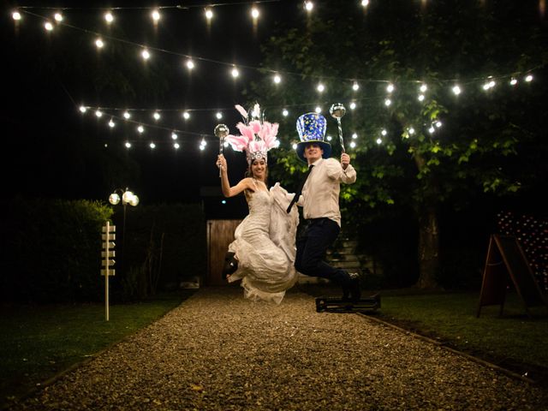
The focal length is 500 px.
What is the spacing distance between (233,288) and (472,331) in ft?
28.4

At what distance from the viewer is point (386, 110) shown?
31.4 feet

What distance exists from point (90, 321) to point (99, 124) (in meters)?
7.08

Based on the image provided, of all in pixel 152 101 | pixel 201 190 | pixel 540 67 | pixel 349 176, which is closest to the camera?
pixel 349 176

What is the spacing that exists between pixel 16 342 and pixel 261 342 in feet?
8.53

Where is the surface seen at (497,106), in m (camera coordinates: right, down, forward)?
(4.13, -1.83, 9.27)

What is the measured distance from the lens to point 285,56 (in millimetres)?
10156

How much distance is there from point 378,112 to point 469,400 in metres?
7.31

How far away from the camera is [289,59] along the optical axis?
10.6 meters

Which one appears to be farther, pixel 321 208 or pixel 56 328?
pixel 56 328

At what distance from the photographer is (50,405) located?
119 inches

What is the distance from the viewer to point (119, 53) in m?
11.1

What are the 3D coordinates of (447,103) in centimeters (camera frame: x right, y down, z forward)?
(329, -194, 953)

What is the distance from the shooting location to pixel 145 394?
3256 mm

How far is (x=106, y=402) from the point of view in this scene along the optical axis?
10.1 ft

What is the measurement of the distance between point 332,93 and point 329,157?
528 centimetres

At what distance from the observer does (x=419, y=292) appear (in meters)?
10.8

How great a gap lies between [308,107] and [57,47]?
5376 millimetres

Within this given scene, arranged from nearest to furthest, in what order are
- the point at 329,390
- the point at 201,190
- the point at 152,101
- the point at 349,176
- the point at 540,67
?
1. the point at 329,390
2. the point at 349,176
3. the point at 540,67
4. the point at 152,101
5. the point at 201,190

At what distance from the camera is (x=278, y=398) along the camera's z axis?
3109 mm

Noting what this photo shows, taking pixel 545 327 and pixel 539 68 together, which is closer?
pixel 545 327

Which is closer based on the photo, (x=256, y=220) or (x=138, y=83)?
(x=256, y=220)

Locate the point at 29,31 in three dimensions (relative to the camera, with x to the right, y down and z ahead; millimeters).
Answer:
(-5068, -3613, 10414)
